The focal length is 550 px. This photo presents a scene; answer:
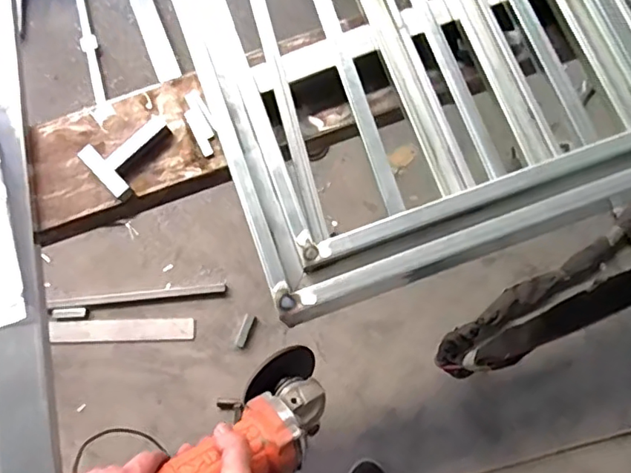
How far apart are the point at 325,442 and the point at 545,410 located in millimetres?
497

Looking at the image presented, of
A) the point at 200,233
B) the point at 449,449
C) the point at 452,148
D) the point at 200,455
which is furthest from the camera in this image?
the point at 200,233

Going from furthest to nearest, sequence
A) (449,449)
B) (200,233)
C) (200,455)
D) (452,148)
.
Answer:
(200,233) → (449,449) → (452,148) → (200,455)

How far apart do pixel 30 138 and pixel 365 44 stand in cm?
44.1

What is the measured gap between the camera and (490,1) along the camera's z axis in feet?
2.23

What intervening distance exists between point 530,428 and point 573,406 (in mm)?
106

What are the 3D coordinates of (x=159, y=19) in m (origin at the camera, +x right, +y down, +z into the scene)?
(-0.437, -0.607, 1.525)

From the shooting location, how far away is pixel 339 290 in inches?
21.61

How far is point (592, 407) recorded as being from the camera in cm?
120.3

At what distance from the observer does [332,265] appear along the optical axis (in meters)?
0.57

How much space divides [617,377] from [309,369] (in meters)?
0.92

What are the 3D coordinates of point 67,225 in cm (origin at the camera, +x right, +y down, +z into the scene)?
(-30.9, -1.4, 68.0)

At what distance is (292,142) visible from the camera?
0.63 metres

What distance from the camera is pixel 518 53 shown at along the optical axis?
71.1 cm

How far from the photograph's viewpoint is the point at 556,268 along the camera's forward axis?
1273 millimetres

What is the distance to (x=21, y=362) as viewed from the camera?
0.62 metres

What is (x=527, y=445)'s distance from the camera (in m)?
1.21

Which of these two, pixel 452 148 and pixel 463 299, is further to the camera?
pixel 463 299

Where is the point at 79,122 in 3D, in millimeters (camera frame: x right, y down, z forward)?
(-305, -148, 707)

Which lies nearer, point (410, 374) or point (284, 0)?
point (410, 374)

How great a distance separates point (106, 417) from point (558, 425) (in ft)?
3.32

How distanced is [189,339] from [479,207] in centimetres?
88.9

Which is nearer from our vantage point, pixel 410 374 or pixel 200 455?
pixel 200 455
